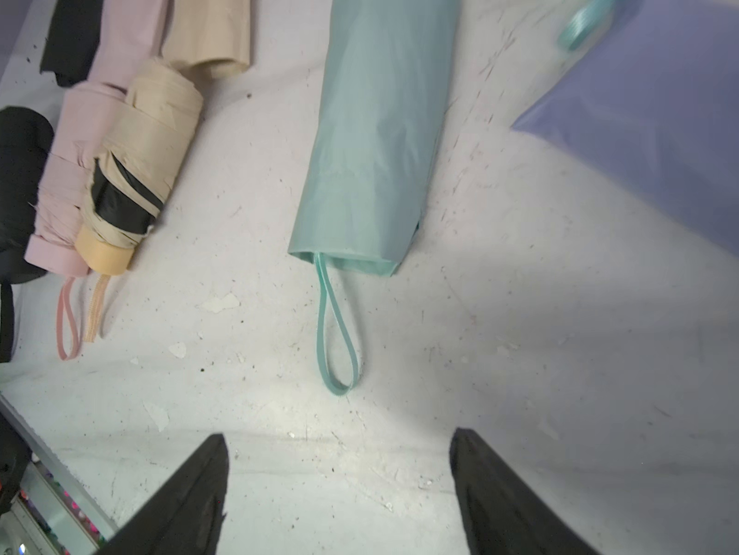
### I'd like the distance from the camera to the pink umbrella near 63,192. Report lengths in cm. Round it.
Roughly 23 centimeters from the viewpoint.

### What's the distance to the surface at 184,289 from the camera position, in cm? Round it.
The camera is 23 centimeters from the surface at 184,289.

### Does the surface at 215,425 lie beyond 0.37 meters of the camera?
No.

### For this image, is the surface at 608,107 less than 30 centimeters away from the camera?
Yes.

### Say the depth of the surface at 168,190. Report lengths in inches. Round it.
Estimated at 9 inches.

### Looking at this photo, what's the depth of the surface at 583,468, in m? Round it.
It's about 0.15 meters away.

